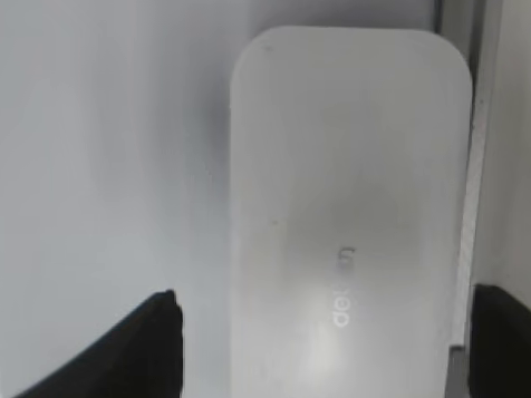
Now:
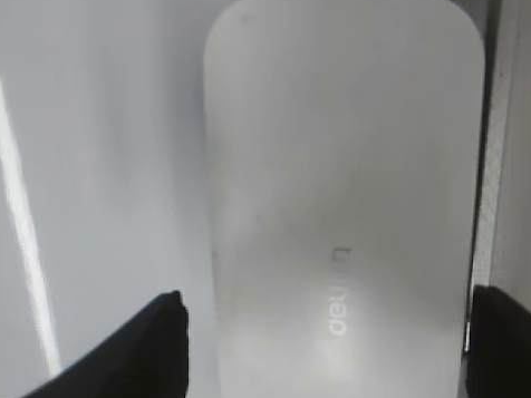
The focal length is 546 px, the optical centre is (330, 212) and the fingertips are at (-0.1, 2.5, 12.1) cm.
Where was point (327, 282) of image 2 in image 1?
[332, 280]
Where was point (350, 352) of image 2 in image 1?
[350, 346]
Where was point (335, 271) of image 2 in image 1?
[340, 269]
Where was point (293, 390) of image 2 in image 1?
[298, 384]
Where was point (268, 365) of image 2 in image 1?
[275, 360]
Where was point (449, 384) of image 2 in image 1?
[436, 376]
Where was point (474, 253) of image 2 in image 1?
[458, 257]
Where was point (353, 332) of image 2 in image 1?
[353, 326]
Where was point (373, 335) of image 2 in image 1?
[372, 327]
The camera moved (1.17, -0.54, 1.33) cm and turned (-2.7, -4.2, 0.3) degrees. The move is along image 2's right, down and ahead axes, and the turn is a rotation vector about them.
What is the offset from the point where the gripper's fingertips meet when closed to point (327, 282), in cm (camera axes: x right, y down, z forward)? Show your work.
In image 1: (332, 280)
Lens distortion: small
Corrected for the turn = (332, 280) rotated by (2.7, 4.2, -0.3) degrees = (372, 254)
Disparity in x = 372 - 327 = 45 px
Pixels from centre = 372 - 330 = 42 px
Depth = (focal length · move right - pixels from centre · move ahead) / disparity = (546 · 1.17 - 42 · 1.33) / 45 = (638.82 - 55.86) / 45 = 582.96 / 45 = 13.0 cm
Right of the camera = (x - centre x) · depth / focal length = (327 - 330) · 13.0 / 546 = -0.1 cm
Down from the camera = (y - centre y) · depth / focal length = (282 - 212) · 13.0 / 546 = 1.7 cm
Offset = (right, down, depth) - fingertips = (-0.1, 1.7, 13.0) - (-0.1, 2.5, 12.1) = (0.0, -0.8, 0.9) cm
Between the fingers? maybe
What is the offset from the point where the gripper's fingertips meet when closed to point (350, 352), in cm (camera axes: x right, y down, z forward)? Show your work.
In image 1: (350, 346)
Lens distortion: small
Corrected for the turn = (350, 346) rotated by (2.7, 4.2, -0.3) degrees = (390, 319)
Disparity in x = 390 - 350 = 40 px
Pixels from centre = 390 - 330 = 60 px
Depth = (focal length · move right - pixels from centre · move ahead) / disparity = (546 · 1.17 - 60 · 1.33) / 40 = (638.82 - 79.8) / 40 = 559.02 / 40 = 14.0 cm
Right of the camera = (x - centre x) · depth / focal length = (350 - 330) · 14.0 / 546 = 0.5 cm
Down from the camera = (y - centre y) · depth / focal length = (352 - 212) · 14.0 / 546 = 3.6 cm
Offset = (right, down, depth) - fingertips = (0.5, 3.6, 14.0) - (-0.1, 2.5, 12.1) = (0.6, 1.1, 1.9) cm
Between the fingers? maybe
